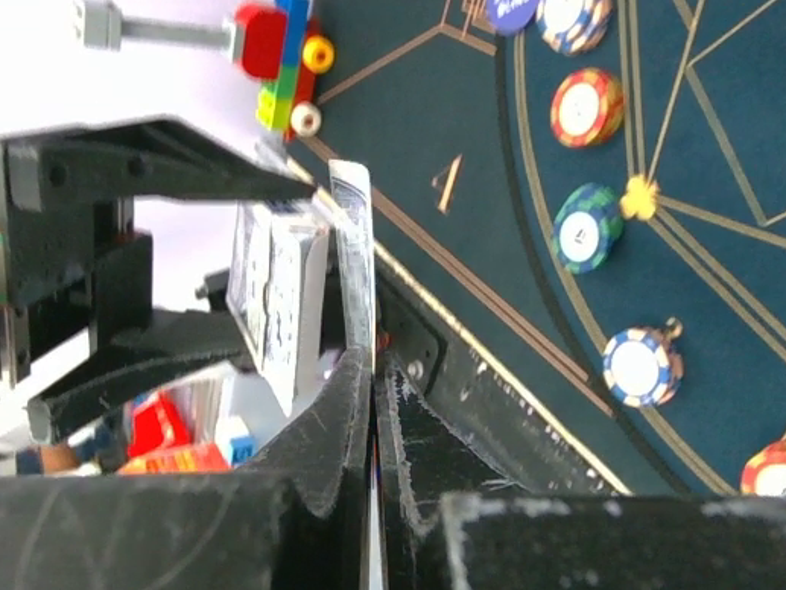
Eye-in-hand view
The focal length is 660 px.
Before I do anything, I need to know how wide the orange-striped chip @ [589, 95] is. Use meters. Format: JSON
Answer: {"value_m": 0.041}
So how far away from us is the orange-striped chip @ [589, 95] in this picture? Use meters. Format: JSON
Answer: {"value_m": 0.362}
